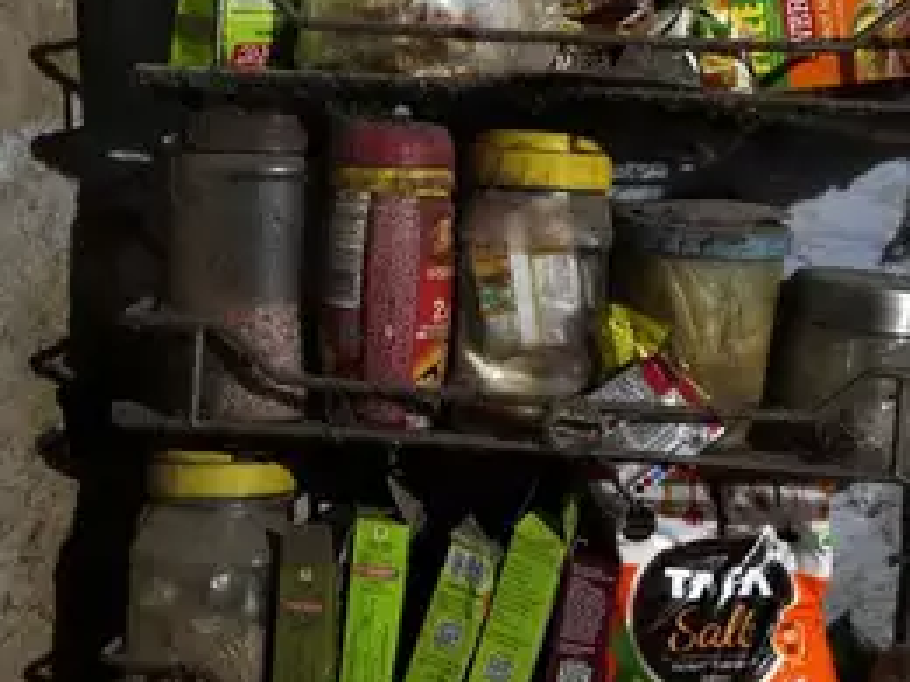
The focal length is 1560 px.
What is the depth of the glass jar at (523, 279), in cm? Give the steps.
Edge pixels: (540, 130), (530, 398)
Physical size ≈ 15.5 cm
Apparent size = sqrt((540 - 530)^2 + (398 - 130)^2) = 268 px
Depth = focal length * physical size / apparent size = 1560 * 15.5 / 268 = 90.2 cm
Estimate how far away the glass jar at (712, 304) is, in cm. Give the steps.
Edge pixels: (725, 199), (725, 410)
Physical size ≈ 12.5 cm
Apparent size = 410 - 199 = 211 px
Depth = focal length * physical size / apparent size = 1560 * 12.5 / 211 = 92.4 cm
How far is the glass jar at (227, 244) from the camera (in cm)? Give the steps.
Edge pixels: (237, 108), (233, 420)
Physical size ≈ 18.3 cm
Apparent size = sqrt((237 - 233)^2 + (420 - 108)^2) = 312 px
Depth = focal length * physical size / apparent size = 1560 * 18.3 / 312 = 91.5 cm
